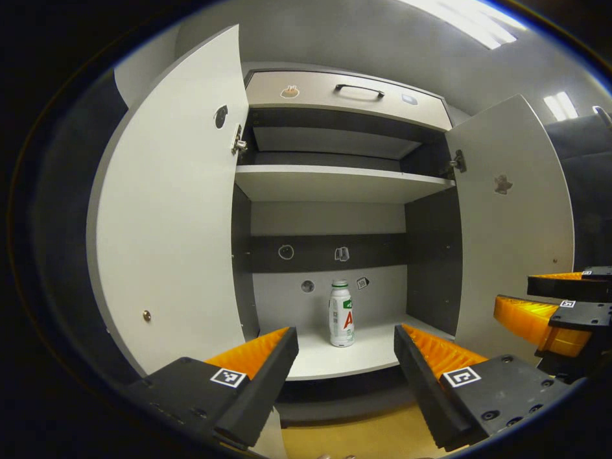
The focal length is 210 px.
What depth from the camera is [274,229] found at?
1.993 ft

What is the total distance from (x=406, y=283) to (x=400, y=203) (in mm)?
312

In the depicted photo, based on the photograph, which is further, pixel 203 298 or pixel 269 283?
pixel 269 283

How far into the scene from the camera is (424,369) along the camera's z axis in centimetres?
7.2

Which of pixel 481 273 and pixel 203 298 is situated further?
pixel 481 273

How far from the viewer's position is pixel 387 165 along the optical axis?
2.098 feet

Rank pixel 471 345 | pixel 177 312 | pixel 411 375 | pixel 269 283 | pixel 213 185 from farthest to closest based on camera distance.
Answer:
pixel 269 283
pixel 471 345
pixel 213 185
pixel 177 312
pixel 411 375

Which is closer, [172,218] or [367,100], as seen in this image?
[172,218]

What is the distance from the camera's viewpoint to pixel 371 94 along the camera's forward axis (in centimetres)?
37.1

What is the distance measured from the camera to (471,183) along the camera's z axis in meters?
0.324

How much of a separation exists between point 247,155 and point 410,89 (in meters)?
0.467

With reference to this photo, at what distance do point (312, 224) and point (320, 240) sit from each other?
0.060 metres

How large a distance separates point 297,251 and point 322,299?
7.20 inches

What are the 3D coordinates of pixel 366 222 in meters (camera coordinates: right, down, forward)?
(0.188, -0.024, 0.626)

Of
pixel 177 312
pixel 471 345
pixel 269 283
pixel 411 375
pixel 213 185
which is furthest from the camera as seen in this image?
pixel 269 283

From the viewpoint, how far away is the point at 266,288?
0.589 m

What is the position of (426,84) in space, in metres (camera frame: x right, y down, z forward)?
(0.781, -1.209, 0.949)

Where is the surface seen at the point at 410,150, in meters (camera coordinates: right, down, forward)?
(0.318, -0.290, 0.549)

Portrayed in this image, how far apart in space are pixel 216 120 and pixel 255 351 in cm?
27.7

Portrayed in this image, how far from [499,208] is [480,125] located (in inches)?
8.30

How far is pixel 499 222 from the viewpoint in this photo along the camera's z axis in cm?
25.8

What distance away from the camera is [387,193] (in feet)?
1.677

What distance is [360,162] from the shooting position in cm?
63.7
